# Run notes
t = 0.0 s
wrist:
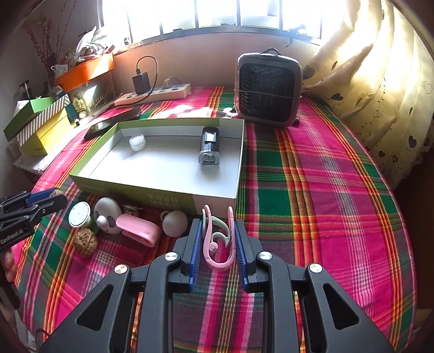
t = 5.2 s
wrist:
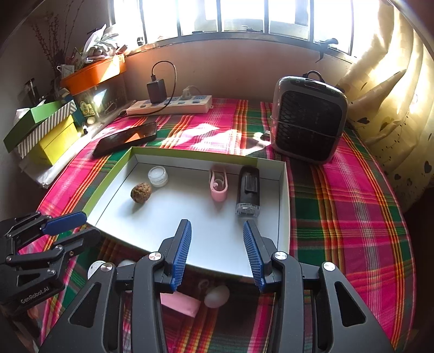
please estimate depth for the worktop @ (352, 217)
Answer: ~18cm
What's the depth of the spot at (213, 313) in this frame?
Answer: ~12cm
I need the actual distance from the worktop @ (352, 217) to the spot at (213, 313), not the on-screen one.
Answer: ~22cm
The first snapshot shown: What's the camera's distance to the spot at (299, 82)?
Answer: ~21cm
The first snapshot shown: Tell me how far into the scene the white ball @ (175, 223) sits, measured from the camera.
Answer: ~14cm
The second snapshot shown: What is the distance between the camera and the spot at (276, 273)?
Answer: ~7cm
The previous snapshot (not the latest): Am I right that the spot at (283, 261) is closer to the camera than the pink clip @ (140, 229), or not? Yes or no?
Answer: yes
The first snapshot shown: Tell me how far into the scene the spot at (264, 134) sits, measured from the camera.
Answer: ~27cm
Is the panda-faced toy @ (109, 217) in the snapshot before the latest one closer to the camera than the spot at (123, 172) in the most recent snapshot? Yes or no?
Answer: yes
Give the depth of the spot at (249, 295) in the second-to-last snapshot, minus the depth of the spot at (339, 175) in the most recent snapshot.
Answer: -12cm
